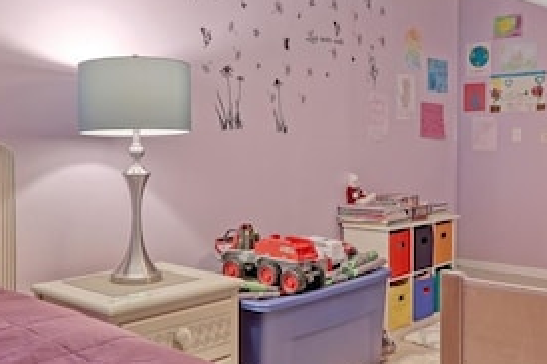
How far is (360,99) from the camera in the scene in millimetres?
3705

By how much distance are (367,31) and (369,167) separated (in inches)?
30.2

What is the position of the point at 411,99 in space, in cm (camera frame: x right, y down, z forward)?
(86, -51, 416)

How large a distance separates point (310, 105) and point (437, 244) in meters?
1.07

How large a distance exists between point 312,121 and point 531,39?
1.93 meters

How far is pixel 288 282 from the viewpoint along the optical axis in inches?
96.7

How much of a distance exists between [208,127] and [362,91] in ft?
3.87

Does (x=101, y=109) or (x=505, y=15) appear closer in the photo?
(x=101, y=109)

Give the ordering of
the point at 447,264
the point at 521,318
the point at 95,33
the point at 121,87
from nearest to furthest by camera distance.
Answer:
the point at 521,318
the point at 121,87
the point at 95,33
the point at 447,264

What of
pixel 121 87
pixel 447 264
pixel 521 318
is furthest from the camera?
pixel 447 264

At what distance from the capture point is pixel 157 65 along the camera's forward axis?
209 centimetres

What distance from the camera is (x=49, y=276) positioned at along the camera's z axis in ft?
7.69

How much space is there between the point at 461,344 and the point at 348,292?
4.28 ft

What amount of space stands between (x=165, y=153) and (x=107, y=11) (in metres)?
0.60

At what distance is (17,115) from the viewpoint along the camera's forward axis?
2.26m

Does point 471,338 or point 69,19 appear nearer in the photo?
point 471,338

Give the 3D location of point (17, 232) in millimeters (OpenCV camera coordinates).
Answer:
(-884, 175, 2246)

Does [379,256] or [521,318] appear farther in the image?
[379,256]

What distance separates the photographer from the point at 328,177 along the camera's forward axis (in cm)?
352

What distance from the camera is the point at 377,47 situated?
382cm

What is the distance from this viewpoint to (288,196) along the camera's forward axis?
3283 mm

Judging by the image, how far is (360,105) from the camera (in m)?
3.71

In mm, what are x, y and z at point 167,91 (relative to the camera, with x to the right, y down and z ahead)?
(-338, -286, 2107)
